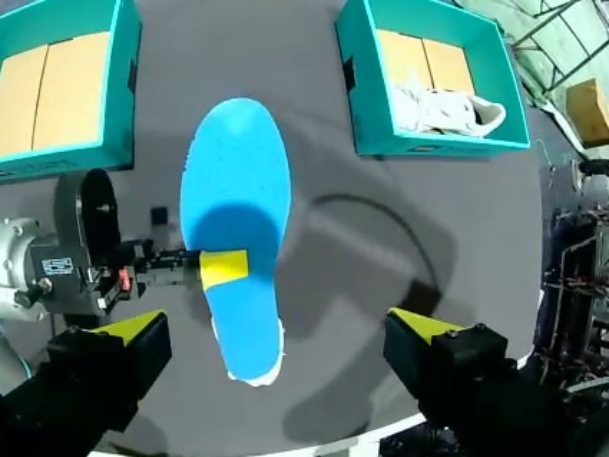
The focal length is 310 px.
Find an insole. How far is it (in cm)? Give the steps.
Pixel: (234, 202)
Opposite edges: (185, 240), (281, 240)
Span in the image = 281 − 185 = 96 px
Real span ≈ 7.6 cm
Distance from the camera = focal length × real span ÷ span in the image = 310 × 7.6 ÷ 96 = 24.5 cm
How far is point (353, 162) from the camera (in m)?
0.538
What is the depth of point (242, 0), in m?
0.517
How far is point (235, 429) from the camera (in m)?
0.484
